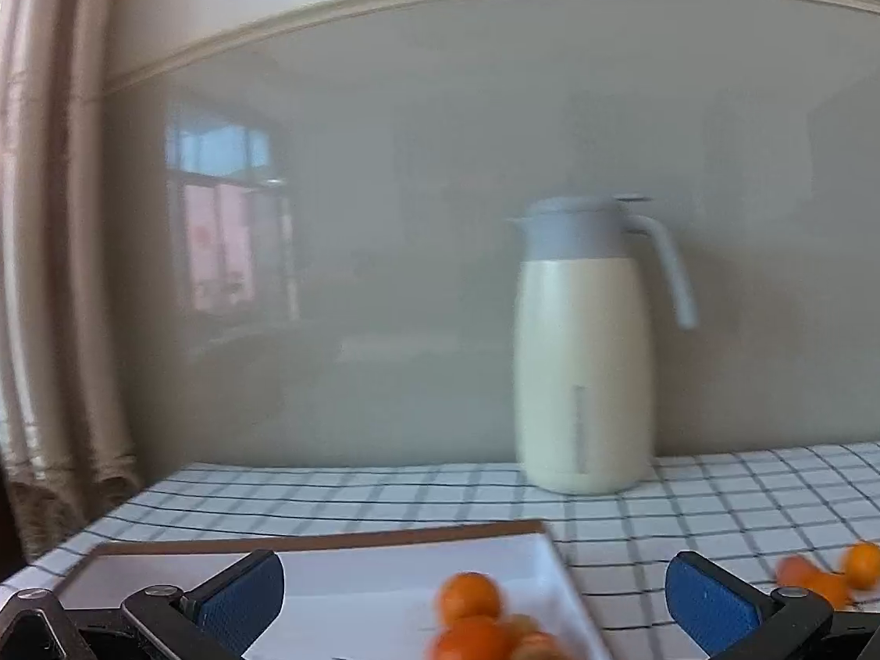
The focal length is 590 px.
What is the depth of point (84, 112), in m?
0.549
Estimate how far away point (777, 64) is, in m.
0.517
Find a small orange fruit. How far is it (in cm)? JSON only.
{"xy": [466, 593], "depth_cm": 32.3}
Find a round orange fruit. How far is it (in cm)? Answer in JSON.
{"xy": [470, 653], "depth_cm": 27.5}
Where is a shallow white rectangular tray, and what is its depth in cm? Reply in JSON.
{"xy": [353, 632], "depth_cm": 34.0}
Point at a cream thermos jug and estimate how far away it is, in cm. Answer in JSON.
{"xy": [583, 367], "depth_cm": 50.7}
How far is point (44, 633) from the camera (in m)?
0.073
